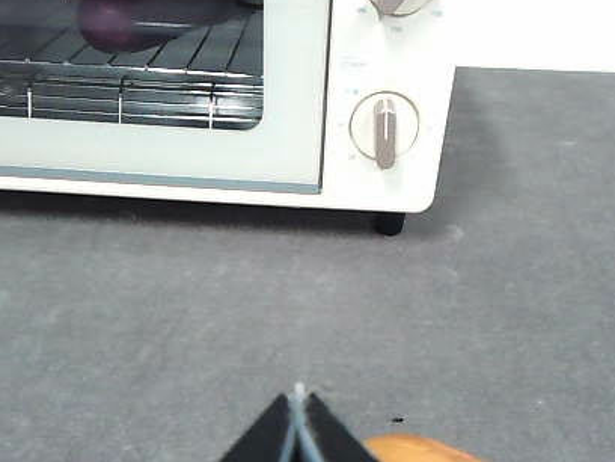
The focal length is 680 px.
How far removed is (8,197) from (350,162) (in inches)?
8.89

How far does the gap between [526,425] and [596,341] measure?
0.079m

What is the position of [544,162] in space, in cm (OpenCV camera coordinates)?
(18.4, -5.3, 53.4)

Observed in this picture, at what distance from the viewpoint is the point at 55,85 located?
1.219 ft

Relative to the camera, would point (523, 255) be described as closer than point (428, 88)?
No

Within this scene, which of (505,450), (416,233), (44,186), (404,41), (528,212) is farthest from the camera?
(528,212)

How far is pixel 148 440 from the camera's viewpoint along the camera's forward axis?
0.895 feet

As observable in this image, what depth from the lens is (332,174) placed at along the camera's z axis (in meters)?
0.388

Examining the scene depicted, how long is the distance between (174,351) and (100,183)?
12.6 centimetres

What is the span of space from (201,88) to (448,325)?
181mm

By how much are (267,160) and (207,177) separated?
3.7 centimetres

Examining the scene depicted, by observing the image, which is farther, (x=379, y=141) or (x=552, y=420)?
(x=379, y=141)

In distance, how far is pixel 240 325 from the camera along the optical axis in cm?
34.1

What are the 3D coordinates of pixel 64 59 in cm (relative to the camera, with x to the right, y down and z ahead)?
(-12.8, -9.0, 36.5)

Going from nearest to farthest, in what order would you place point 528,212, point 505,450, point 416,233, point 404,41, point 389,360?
point 505,450 → point 389,360 → point 404,41 → point 416,233 → point 528,212

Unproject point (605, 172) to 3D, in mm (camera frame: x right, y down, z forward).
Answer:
(225, -43, 523)

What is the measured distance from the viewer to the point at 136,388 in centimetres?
29.8

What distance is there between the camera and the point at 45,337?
324mm

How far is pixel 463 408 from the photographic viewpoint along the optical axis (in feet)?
0.980

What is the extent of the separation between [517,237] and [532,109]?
24.4cm

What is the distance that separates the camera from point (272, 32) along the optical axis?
1.156 feet

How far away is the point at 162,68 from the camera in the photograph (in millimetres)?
365

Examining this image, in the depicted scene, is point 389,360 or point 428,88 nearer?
point 389,360
